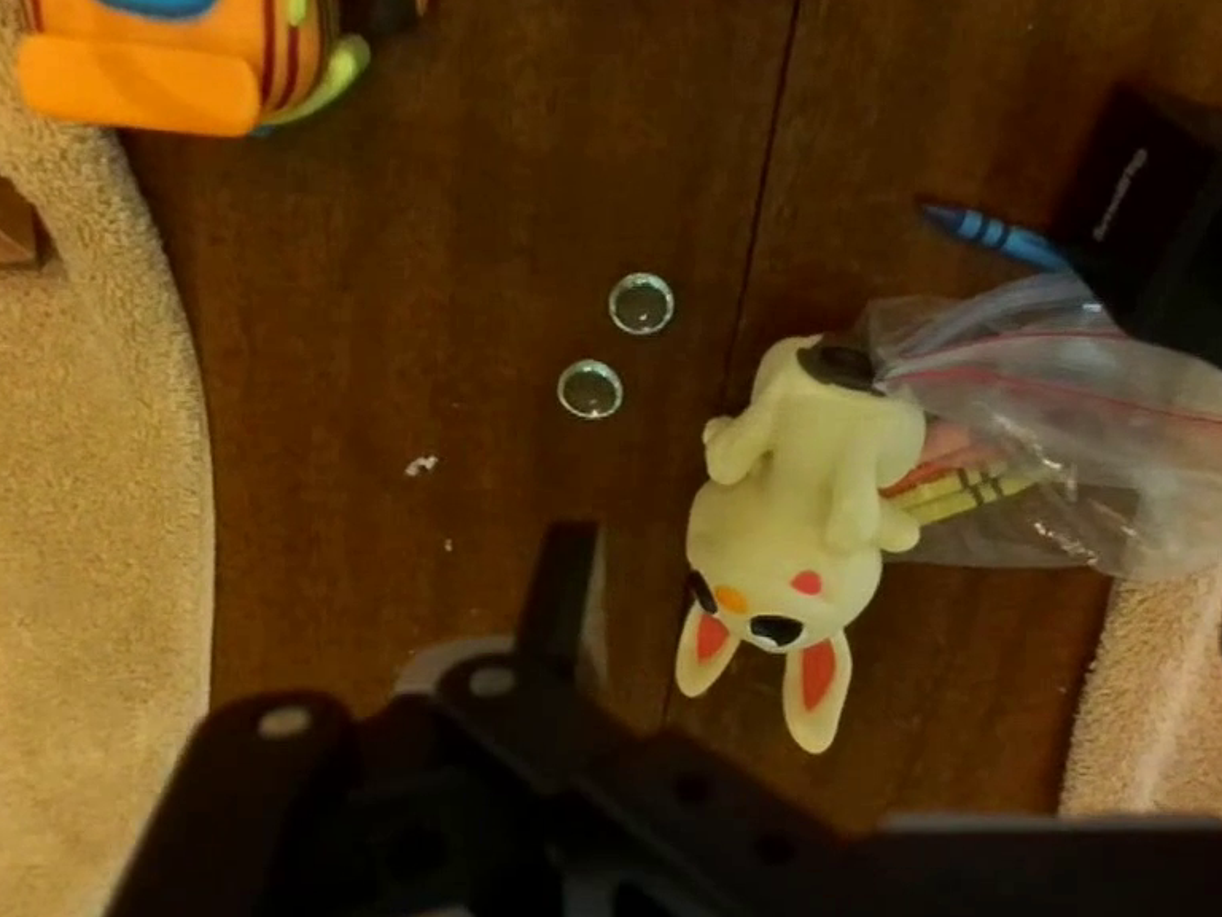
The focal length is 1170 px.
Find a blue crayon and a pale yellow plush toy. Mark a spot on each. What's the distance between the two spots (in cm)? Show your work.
Blue crayon: pixel (968, 225), depth ≈ 32.6 cm
Pale yellow plush toy: pixel (797, 522), depth ≈ 32.5 cm
Offset in the image plane ≈ 9.6 cm
Depth offset = 32.6 − 32.5 = 0.1 cm
Straight-line distance = √(offset in the image plane² + depth offset²) = √(9.6² + 0.1²) = 9.6 cm
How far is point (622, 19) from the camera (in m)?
0.303
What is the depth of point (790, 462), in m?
0.321
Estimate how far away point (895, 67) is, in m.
0.311
